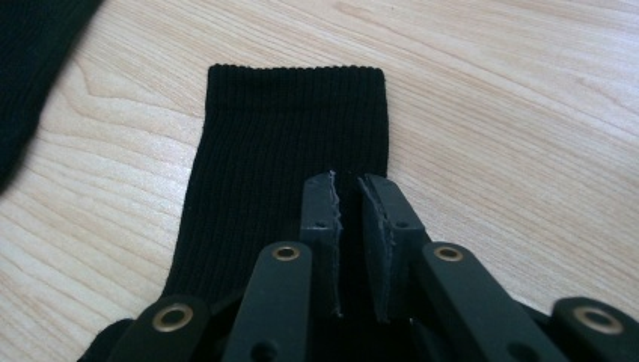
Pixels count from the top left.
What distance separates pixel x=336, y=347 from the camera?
8.0 cm, roughly.
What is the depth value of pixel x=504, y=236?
That's 10.8 cm.
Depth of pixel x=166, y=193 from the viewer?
Its depth is about 12.4 cm.
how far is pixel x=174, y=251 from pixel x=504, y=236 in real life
Best guess: 10.8 cm.
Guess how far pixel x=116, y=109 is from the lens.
Pixel x=116, y=109 sits about 14.6 cm away.
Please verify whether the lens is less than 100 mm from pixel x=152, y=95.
no
